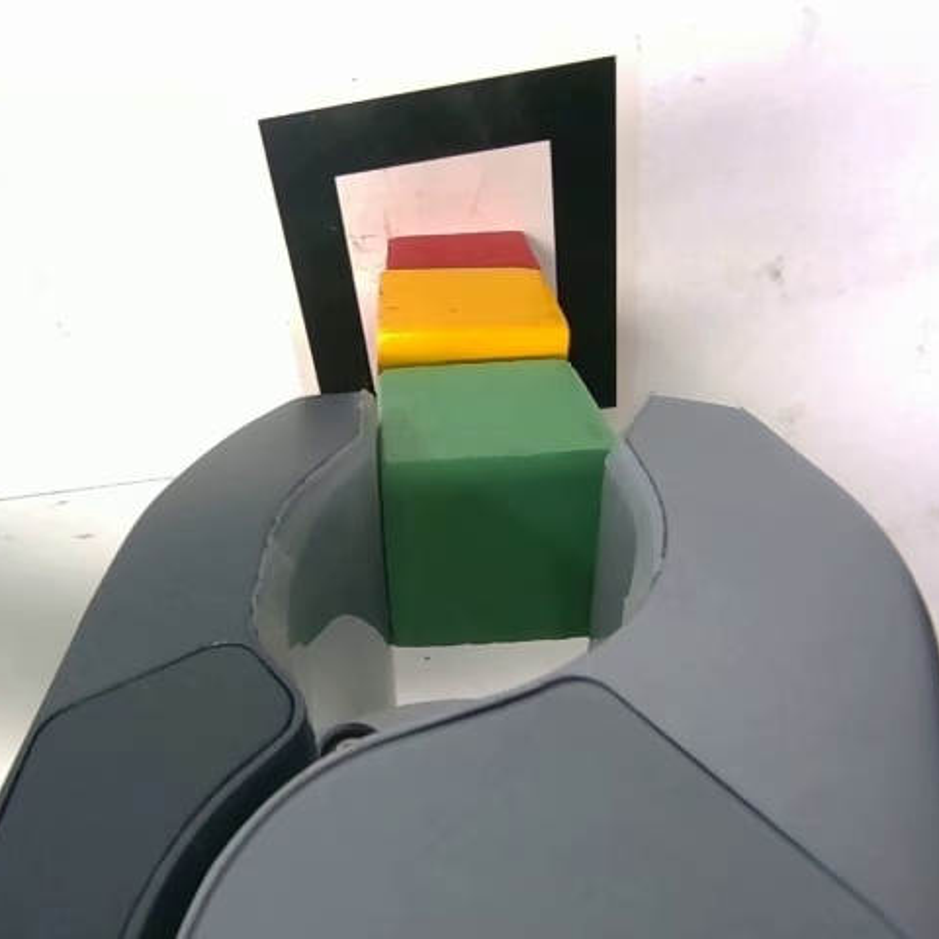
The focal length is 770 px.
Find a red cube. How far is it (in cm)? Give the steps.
Pixel: (458, 253)
Edge pixels: (388, 250), (533, 250)
Span in pixels = 533 - 388 = 145 px
Actual span ≈ 4.1 cm
Depth = focal length * actual span / span in pixels = 770 * 4.1 / 145 = 21.8 cm
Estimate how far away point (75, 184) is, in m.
0.220
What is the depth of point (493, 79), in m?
0.203
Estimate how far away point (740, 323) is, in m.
0.240
